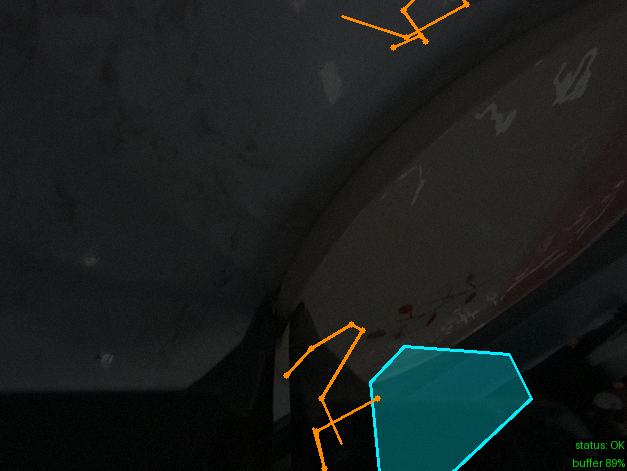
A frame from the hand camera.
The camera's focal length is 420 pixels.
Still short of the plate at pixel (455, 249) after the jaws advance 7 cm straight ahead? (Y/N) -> N.
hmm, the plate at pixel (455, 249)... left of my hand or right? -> Right.
